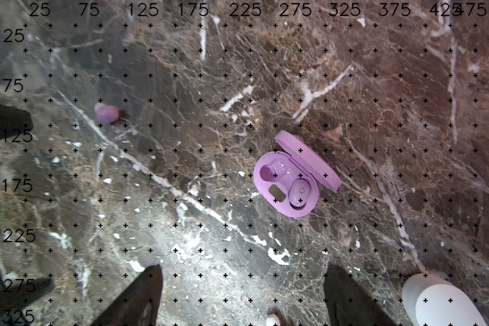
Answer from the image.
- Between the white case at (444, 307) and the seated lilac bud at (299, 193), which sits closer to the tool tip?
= seated lilac bud
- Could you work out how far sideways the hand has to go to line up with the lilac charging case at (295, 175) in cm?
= right by 4.8
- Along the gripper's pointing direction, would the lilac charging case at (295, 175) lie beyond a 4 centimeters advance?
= Yes
